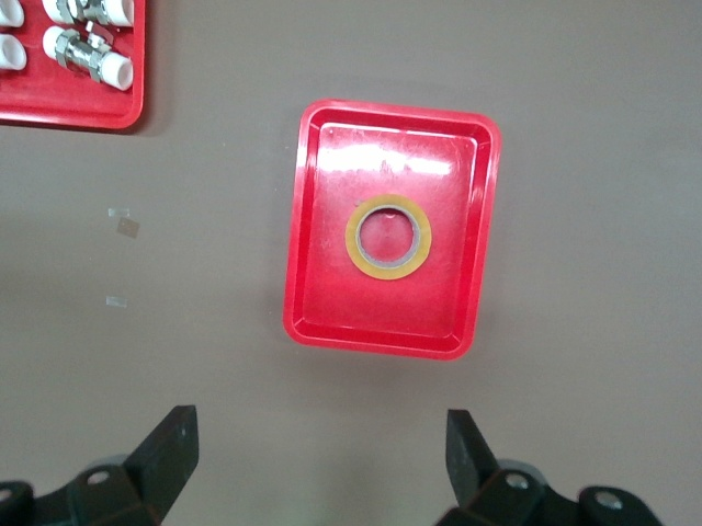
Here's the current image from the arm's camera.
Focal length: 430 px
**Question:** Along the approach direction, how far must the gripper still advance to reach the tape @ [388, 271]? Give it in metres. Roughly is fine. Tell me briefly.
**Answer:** Roughly 0.40m.

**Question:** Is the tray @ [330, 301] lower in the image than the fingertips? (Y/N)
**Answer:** N.

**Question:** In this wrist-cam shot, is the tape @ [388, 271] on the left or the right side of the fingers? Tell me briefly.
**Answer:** right

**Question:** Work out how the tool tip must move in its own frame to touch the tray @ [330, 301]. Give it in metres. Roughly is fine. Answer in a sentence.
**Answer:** It's 0.02m left, 0.05m down and 0.45m forward in the gripper's frame.

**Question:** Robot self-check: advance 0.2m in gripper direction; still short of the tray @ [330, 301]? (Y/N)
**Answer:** Y

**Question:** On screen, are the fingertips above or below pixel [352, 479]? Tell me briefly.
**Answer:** The fingertips appear above pixel [352, 479] in the image.

